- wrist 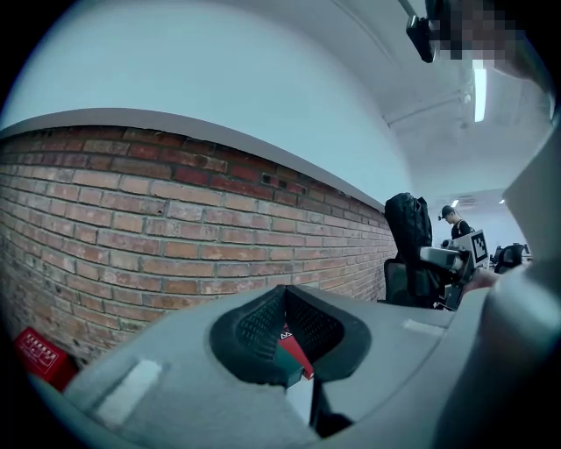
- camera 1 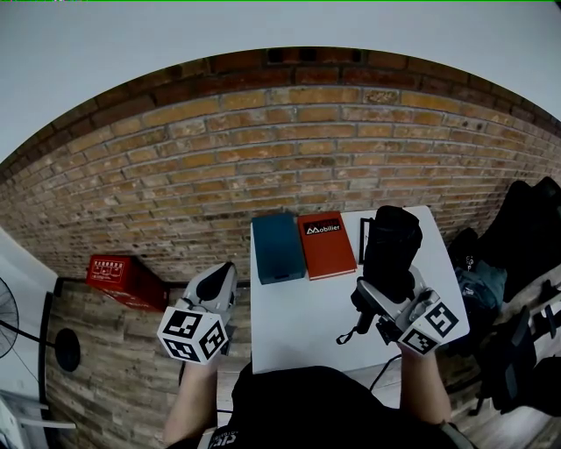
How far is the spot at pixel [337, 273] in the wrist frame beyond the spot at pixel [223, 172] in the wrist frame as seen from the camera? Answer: 0.298 m
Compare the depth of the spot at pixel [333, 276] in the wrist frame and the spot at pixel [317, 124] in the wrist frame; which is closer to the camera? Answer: the spot at pixel [317, 124] in the wrist frame
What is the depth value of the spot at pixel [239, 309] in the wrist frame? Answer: 0.063 m
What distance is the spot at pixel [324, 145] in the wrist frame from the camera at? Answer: 0.485 m
